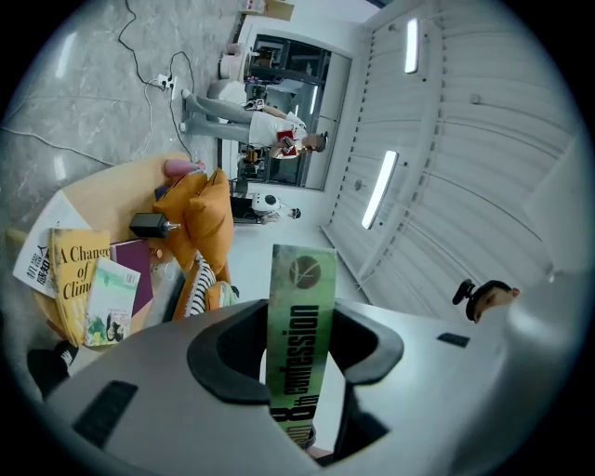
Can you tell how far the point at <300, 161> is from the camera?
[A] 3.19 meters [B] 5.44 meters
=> A
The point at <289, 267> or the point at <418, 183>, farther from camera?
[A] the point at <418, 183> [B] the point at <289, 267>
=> A
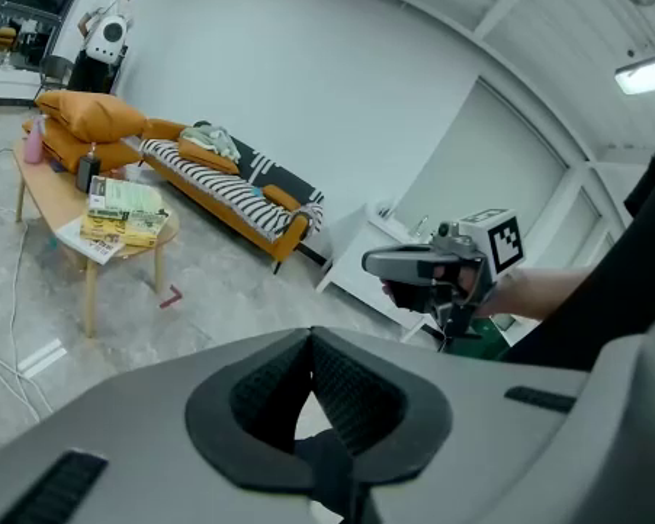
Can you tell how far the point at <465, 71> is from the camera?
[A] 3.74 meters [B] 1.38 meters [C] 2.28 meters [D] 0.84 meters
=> B
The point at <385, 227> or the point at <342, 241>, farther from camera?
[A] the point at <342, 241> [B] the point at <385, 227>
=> A
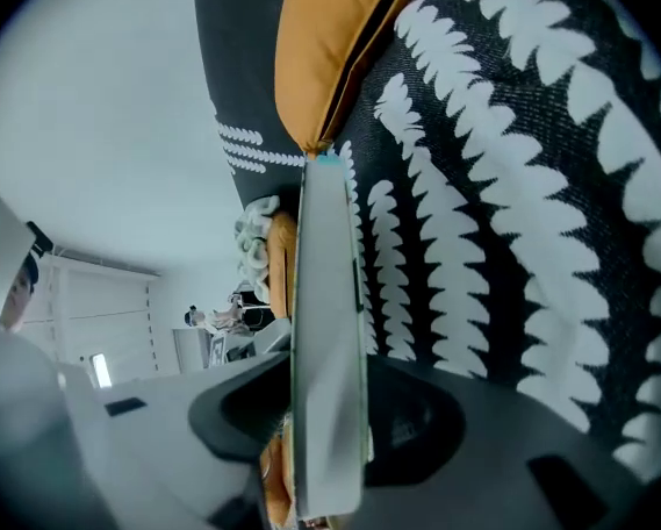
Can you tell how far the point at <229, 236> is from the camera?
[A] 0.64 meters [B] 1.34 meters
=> B
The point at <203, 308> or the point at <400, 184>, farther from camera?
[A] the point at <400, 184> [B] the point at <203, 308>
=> B
